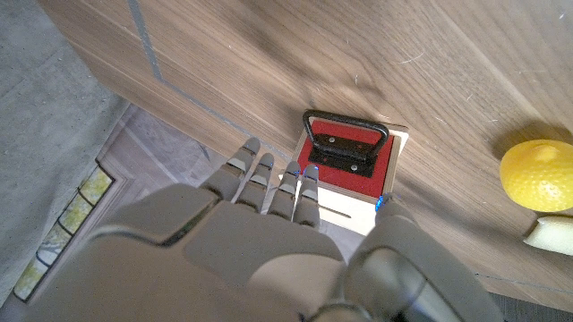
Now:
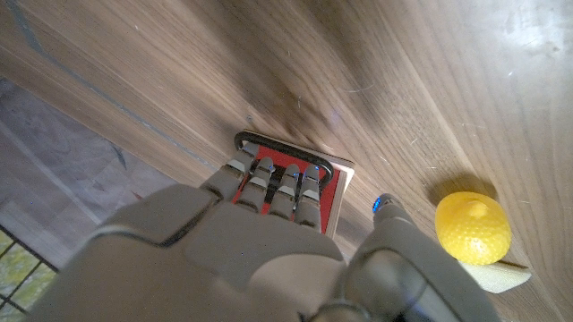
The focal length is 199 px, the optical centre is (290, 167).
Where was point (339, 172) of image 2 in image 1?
[393, 137]
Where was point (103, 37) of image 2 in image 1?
[205, 59]
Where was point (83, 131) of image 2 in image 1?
[180, 135]
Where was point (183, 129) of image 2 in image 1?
[256, 120]
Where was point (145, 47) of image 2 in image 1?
[234, 60]
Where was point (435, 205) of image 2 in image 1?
[500, 159]
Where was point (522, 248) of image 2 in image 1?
out of view
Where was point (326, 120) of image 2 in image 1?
[381, 91]
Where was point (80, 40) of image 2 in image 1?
[188, 65]
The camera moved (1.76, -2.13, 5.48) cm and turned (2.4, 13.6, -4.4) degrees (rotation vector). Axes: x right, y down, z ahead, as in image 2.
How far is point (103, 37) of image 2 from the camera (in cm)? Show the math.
Match in image 1: (205, 59)
Lens distortion: small, but non-square pixels can throw off triangulation
Depth: about 21.6 cm
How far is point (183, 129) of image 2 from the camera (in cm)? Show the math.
Match in image 1: (256, 120)
Lens distortion: small
With the camera's turn undone = (256, 120) rotated by (-2.4, -13.6, 4.4) degrees = (209, 121)
Disparity in x = 209 - 183 = 26 px
Pixels from centre = 209 - 290 = -81 px
Depth = (focal length * move right - pixels from centre * move ahead) / disparity = (199 * 1.76 - (-81) * 5.48) / 26 = (350.24 - (-443.88)) / 26 = 794.12 / 26 = 30.5 cm
